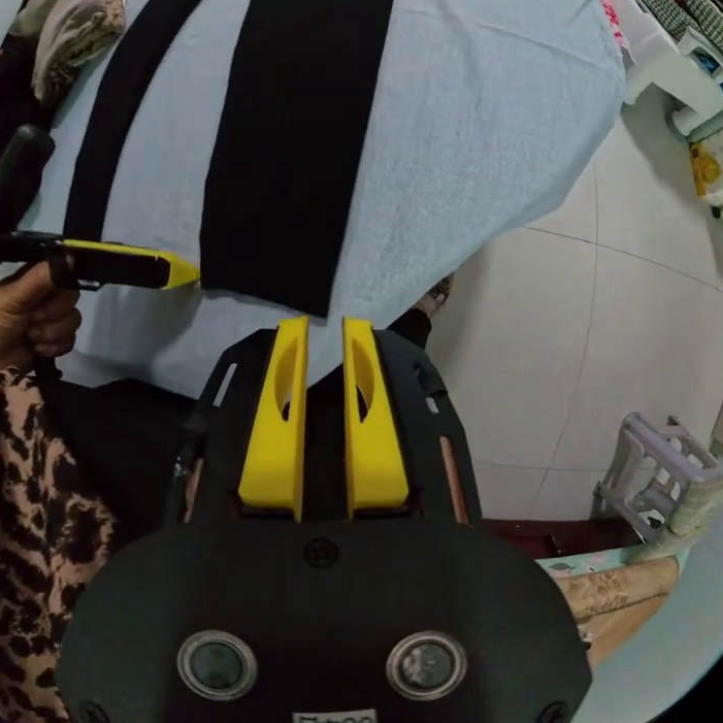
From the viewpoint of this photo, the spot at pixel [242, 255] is 13.1 inches away.
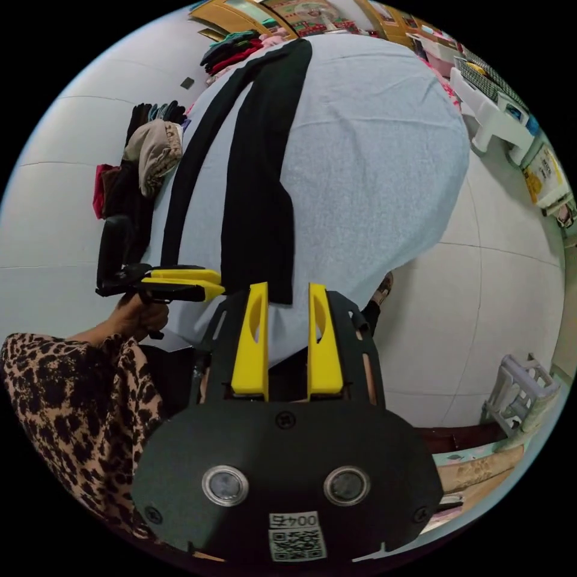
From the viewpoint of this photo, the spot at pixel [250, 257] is 14.7 inches away.
